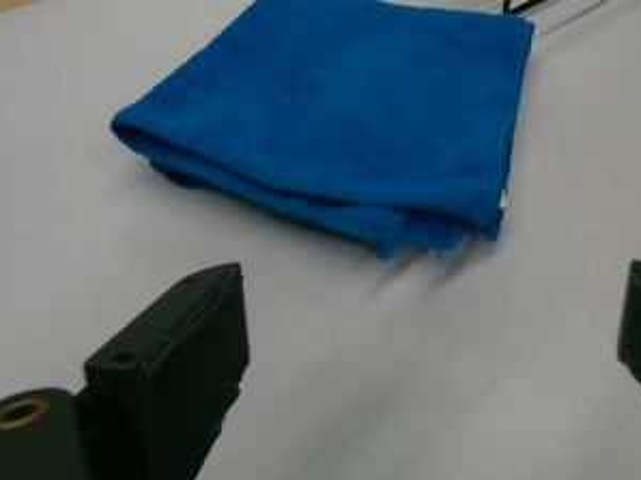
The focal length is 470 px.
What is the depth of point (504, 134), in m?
0.198
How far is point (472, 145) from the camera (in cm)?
19.7
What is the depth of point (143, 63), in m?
0.256
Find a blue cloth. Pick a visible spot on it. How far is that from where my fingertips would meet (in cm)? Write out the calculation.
Where the fingertips would meet: at (425, 289), depth ≈ 11.4 cm
Blue cloth: at (336, 115), depth ≈ 21.5 cm
Forward = object depth - fingertip depth = 21.5 - 11.4 = 10.1 cm
Right of the fingertips ≈ -3.2 cm
Down from the fingertips ≈ -7.3 cm
Total distance = √(forward² + right² + down²) = √(10.1² + (-3.2)² + (-7.3)²) = 12.9 cm
